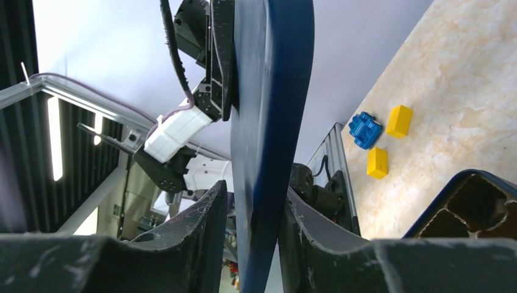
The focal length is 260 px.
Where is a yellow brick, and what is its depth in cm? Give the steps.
Position in the image: (397, 128)
Endpoints: (394, 137), (404, 106)
Span in the image = sqrt((404 - 394)^2 + (137 - 106)^2) = 33 px
Actual span: about 5.6 cm
Depth = focal length * actual span / span in the image = 260 * 5.6 / 33 = 44.1 cm
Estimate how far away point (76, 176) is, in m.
3.63
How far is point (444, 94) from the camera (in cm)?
39.7
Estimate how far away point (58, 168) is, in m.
3.07
